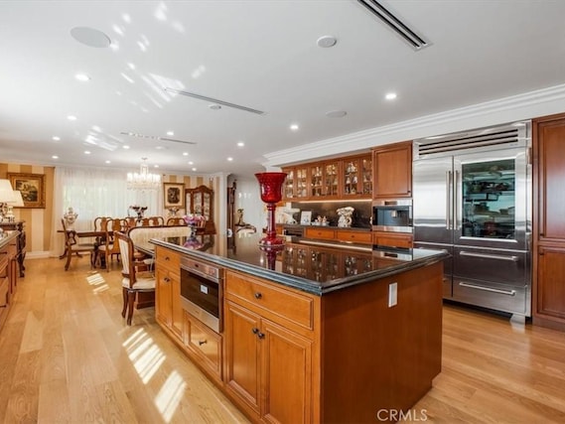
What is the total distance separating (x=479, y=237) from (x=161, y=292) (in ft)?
11.7

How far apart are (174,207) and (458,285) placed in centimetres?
789

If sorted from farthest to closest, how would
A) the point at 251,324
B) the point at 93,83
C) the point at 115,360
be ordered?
the point at 93,83 > the point at 115,360 > the point at 251,324

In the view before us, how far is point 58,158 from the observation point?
267 inches

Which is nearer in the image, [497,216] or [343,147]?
[497,216]

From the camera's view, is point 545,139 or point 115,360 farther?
point 545,139

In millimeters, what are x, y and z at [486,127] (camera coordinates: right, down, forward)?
(2342, -974, 3577)

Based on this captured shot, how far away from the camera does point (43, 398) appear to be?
5.97 feet

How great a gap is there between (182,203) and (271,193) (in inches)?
306

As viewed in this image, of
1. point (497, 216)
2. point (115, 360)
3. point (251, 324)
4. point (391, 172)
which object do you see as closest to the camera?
point (251, 324)

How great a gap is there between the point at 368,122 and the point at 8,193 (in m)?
5.05

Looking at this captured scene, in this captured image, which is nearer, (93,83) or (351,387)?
(351,387)

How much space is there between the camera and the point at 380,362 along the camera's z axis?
1.52m

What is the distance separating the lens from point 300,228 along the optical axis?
20.3 ft

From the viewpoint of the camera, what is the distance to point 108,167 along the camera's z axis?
26.5ft

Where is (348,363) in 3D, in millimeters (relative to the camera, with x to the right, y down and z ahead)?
(285, 666, 1332)

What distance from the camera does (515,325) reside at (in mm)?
3262

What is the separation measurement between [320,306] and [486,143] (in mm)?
3430

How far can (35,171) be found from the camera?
285 inches

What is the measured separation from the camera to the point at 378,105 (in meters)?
3.56

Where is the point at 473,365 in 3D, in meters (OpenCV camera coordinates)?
(1.44, 1.17, 2.35)

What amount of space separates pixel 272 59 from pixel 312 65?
1.14 ft

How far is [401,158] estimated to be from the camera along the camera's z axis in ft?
14.2
